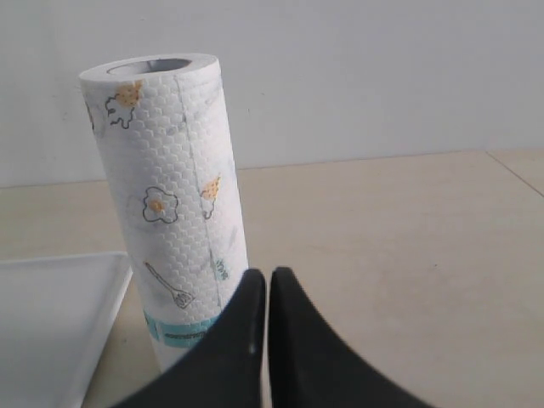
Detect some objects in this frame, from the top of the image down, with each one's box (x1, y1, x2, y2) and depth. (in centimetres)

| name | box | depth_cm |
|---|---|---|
| white paper towel roll | [80, 54, 247, 370] | 22.6 |
| white plastic tray | [0, 252, 132, 408] | 41.8 |

